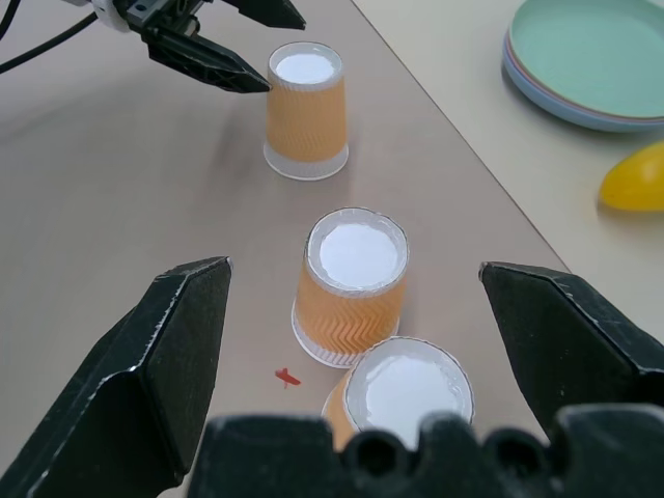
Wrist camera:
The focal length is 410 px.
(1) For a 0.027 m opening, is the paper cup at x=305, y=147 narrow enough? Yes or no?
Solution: no
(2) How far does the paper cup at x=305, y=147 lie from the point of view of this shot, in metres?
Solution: around 0.316 m
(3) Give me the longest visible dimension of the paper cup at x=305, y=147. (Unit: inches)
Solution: around 4.1 in
